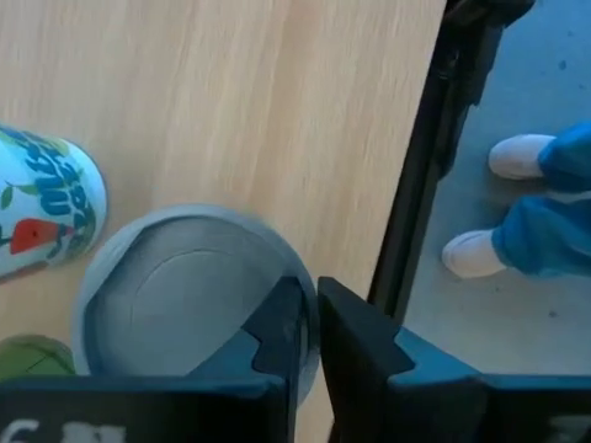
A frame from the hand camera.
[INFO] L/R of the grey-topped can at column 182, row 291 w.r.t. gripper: left
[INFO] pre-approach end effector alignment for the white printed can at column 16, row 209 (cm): left by 8.8, up by 1.8
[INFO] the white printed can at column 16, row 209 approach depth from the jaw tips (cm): 2.1
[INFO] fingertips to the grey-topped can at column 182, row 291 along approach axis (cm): 0.6
